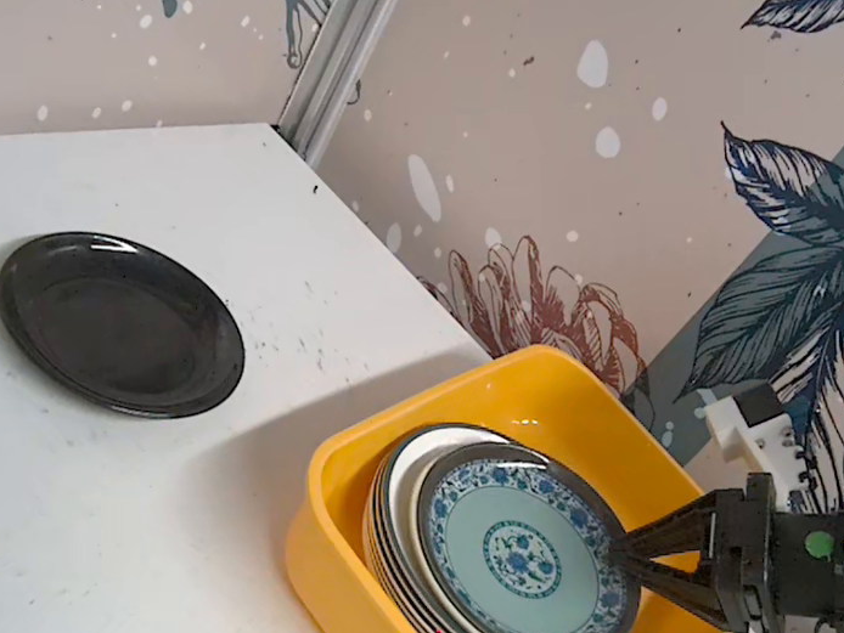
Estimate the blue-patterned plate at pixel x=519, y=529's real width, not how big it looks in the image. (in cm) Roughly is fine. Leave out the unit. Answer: 16
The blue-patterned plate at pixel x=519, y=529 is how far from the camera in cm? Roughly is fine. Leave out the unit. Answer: 54
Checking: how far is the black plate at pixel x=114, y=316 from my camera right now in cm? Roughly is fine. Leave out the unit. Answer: 53
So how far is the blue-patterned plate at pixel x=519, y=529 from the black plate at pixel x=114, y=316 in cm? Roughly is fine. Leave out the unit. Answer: 29
